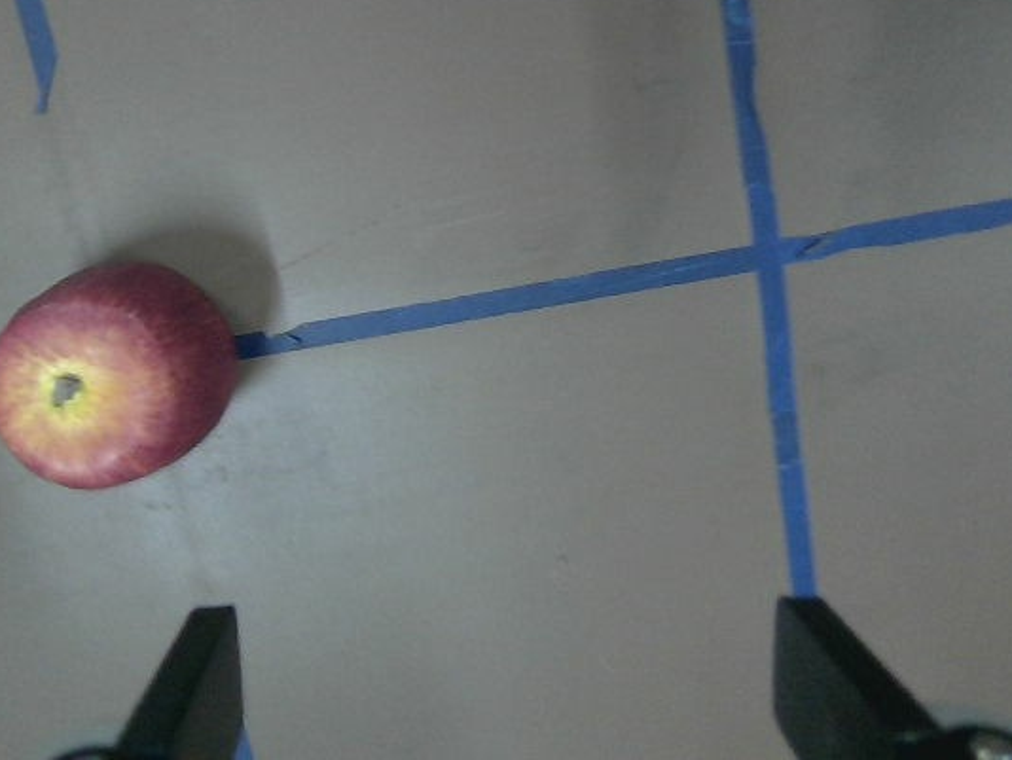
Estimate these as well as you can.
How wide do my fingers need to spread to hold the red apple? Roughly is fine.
82 millimetres.
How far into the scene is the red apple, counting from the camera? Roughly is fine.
284 millimetres.
